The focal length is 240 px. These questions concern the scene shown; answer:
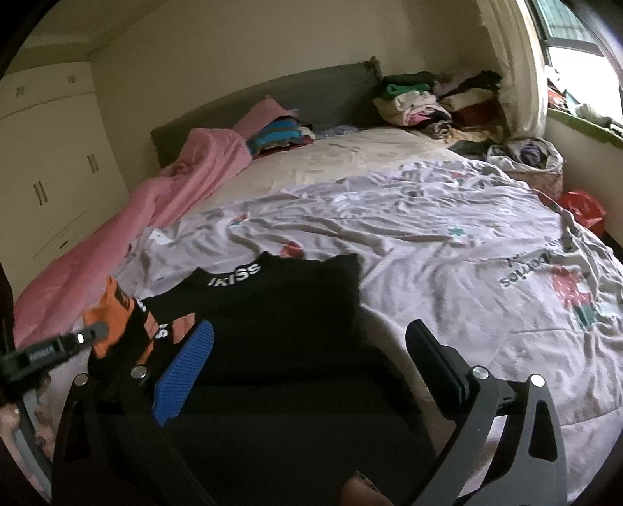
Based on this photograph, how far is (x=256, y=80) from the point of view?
5.478ft

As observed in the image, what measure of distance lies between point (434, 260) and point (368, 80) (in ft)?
6.302

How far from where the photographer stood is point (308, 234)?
0.448 meters

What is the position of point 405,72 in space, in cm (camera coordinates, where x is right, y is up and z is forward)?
(89.5, 169.9, 160.1)

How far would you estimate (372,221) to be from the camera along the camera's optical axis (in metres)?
0.432

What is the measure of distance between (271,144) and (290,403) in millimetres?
1586

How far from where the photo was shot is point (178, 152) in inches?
70.27

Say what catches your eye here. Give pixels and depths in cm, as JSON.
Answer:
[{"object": "headboard", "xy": [312, 93], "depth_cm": 160.4}, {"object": "pale printed sheet", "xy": [448, 241], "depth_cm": 32.3}, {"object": "black sweater", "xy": [273, 311], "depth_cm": 29.1}]

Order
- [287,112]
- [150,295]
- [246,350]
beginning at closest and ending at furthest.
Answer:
[246,350] < [150,295] < [287,112]

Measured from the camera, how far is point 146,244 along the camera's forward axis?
59.5 centimetres

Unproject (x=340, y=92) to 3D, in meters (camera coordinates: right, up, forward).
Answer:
(0.252, 1.308, 1.590)

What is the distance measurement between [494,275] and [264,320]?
304 millimetres

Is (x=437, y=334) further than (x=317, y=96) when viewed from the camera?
No

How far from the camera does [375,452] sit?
129mm

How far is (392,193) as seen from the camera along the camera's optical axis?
0.511 metres

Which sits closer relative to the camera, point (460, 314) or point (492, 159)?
point (460, 314)

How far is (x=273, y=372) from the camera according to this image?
0.720ft

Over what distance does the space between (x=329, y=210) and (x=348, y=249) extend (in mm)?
161
